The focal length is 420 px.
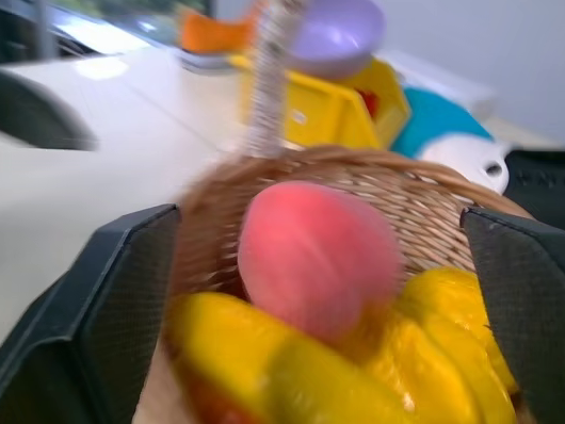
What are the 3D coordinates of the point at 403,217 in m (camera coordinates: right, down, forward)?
(0.074, 0.004, 0.260)

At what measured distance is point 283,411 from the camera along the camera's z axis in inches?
5.69

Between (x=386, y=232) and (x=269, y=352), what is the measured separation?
0.076 meters

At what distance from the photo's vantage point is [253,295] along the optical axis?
0.597 feet

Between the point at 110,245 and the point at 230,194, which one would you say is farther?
the point at 230,194

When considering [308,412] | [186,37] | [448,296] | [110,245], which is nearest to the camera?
[110,245]

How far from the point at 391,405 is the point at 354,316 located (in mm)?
41

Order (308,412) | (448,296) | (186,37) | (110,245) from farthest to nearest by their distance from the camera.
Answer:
(186,37)
(448,296)
(308,412)
(110,245)

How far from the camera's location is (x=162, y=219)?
0.291 feet

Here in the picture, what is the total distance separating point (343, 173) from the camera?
0.816ft

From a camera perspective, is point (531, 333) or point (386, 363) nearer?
point (531, 333)

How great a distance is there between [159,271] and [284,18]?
0.435ft

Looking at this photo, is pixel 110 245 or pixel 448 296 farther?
pixel 448 296

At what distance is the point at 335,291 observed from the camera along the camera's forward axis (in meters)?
0.169

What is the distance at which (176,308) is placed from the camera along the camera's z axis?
178 millimetres

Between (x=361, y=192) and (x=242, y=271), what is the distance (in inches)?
4.08

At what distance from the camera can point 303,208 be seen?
0.578 feet

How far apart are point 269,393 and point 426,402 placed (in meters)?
0.064

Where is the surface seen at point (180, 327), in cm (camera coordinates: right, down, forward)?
(-4.1, 4.6, 16.9)

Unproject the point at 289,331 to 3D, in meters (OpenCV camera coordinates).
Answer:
(0.003, 0.047, 0.165)

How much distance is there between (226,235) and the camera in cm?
22.6

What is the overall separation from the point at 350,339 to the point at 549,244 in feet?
0.408

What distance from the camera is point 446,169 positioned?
0.760ft
